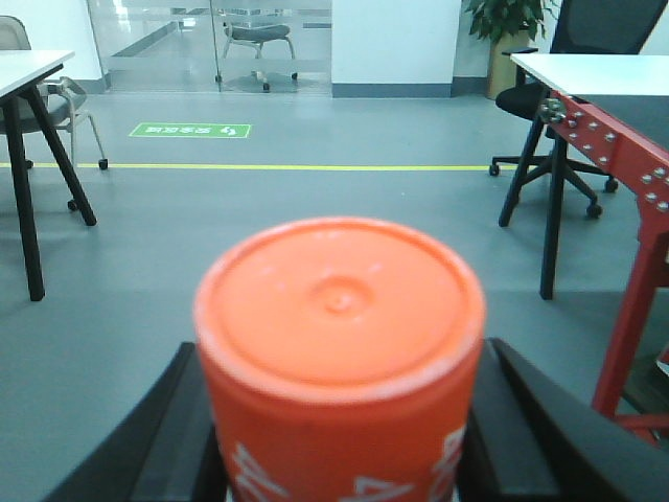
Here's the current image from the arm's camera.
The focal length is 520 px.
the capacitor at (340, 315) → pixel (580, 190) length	289 cm
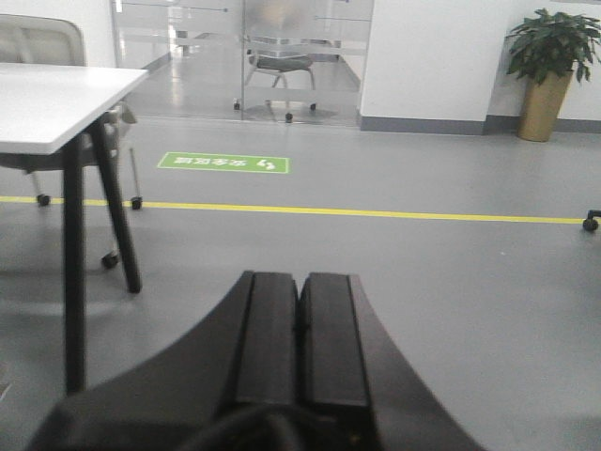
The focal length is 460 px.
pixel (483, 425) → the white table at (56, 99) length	129 cm
